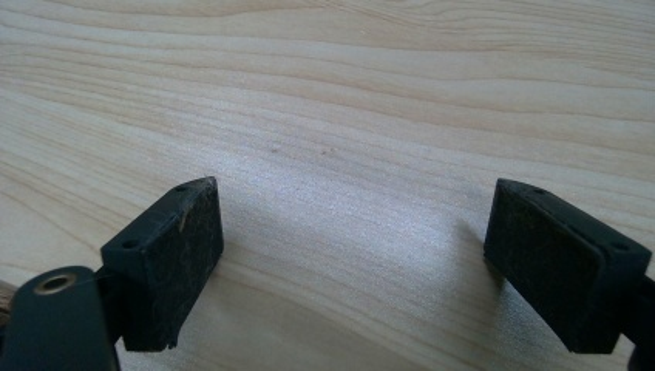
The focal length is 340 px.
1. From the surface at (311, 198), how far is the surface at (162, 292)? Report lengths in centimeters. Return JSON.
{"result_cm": 5.5}
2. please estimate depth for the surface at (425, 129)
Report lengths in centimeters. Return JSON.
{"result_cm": 12.1}
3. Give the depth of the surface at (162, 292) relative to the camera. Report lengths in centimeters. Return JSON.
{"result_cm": 6.2}
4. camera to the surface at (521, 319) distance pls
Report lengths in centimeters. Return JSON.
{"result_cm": 9.2}
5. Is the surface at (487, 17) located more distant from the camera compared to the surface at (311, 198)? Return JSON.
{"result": true}
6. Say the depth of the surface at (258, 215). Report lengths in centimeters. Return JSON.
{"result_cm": 10.5}
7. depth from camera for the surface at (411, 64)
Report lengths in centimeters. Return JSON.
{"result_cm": 13.6}
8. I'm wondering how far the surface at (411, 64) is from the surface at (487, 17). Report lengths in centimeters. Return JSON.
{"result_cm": 4.8}
